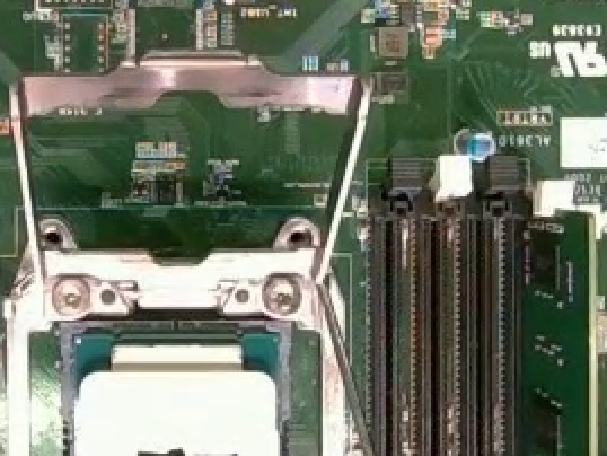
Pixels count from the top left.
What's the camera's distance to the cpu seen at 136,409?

~19.4 cm.

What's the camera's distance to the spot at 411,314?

~21.0 cm.

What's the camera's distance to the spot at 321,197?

~20.7 cm.

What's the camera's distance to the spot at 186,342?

~19.7 cm.

